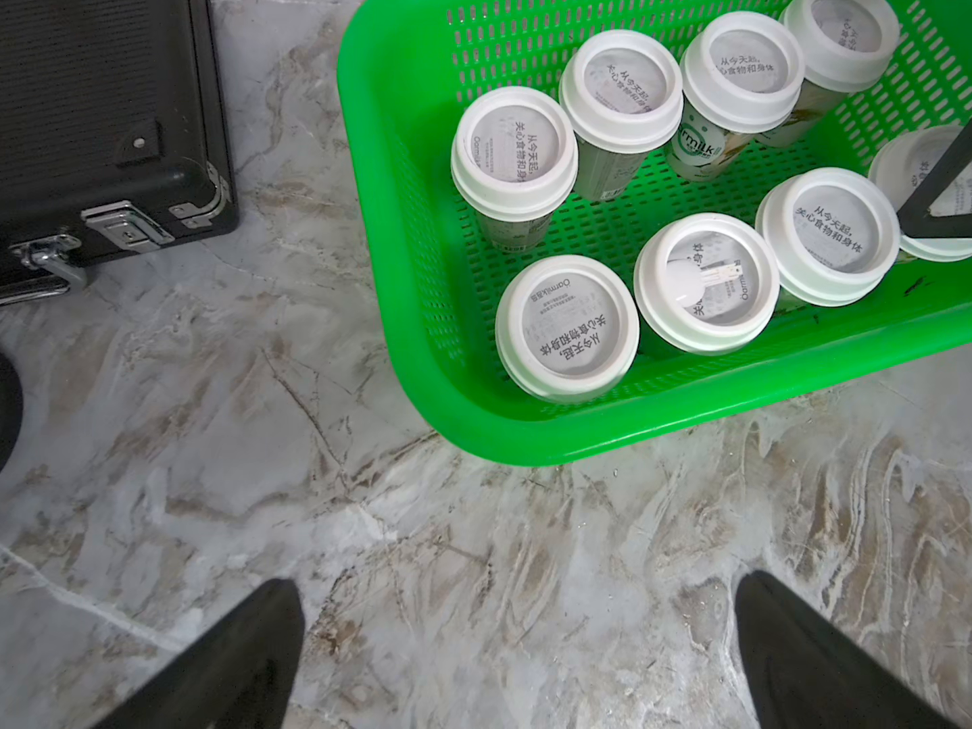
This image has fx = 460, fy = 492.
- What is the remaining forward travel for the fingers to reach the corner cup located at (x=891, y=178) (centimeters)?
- approximately 19.6 centimeters
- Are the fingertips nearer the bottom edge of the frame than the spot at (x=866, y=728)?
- no
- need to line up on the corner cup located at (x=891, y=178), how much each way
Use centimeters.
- 20.6 centimeters to the right; 4.8 centimeters up
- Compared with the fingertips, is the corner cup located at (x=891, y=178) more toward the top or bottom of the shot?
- top
